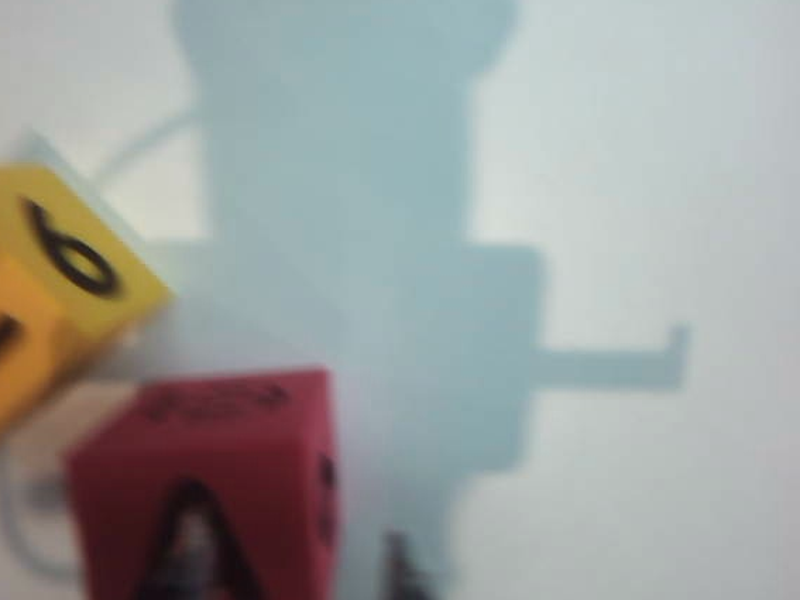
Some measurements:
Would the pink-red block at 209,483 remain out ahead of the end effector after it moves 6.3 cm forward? no
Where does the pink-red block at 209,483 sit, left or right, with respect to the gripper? left
